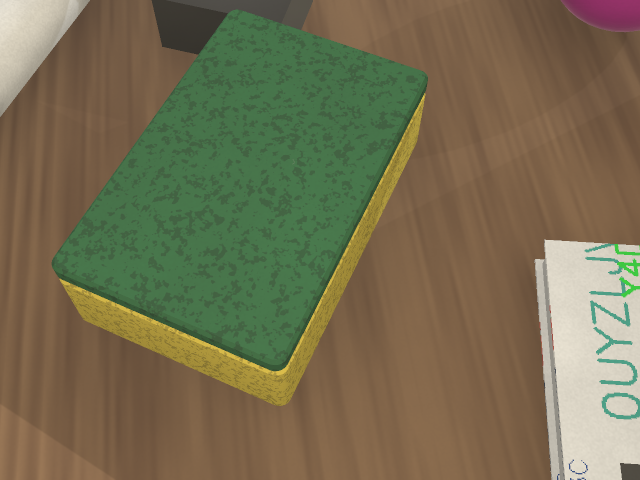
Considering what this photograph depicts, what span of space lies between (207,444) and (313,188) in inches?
2.93

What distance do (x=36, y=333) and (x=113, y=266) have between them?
0.044 m

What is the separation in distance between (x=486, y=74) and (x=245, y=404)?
14.4cm

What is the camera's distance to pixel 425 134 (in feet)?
0.879

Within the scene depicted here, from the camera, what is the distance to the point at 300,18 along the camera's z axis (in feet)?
0.940

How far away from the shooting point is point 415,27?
11.54 inches

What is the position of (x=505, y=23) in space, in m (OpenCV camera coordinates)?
(0.068, -0.080, 0.294)

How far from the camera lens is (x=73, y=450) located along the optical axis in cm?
21.3

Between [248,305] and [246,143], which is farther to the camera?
[246,143]

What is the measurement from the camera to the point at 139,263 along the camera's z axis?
0.205 metres

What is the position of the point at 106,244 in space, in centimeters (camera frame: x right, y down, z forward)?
(-5.6, 0.1, 20.8)

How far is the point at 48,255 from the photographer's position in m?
0.244

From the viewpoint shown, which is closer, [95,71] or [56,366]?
[56,366]

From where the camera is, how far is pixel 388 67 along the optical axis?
24.0cm

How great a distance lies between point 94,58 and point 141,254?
109 mm

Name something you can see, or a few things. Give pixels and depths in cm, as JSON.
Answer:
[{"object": "sponge", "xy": [247, 204], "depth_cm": 21.4}]

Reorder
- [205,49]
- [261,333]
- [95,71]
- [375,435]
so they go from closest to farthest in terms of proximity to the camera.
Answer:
[261,333] < [375,435] < [205,49] < [95,71]

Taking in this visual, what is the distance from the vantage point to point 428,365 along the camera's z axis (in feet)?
0.742
